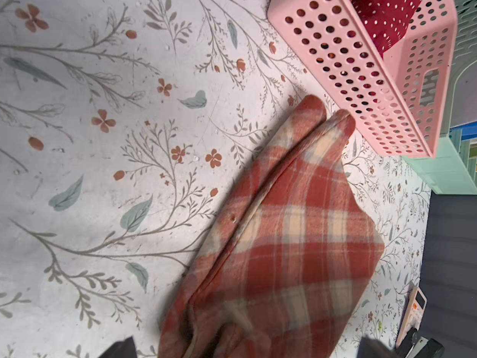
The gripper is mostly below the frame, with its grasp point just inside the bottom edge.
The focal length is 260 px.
Gripper pointing at the cloth at 278,278 with under 2 inches of offset from its axis? Return a boolean.
Answer:
false
Does the TCP fall short of the pink basket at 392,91 after 20 inches along its heading? Return a boolean.
Answer:
false
Must the end effector translate rightward to align with the dark red polka-dot roll? Return a boolean.
Answer:
true
For alignment with the pink basket, how should the TCP move across and up or down in its own frame? Answer in a sentence.
Answer:
Lining up the fingers on the pink basket means moving them 6.9 inches to the right and 2.7 inches up.
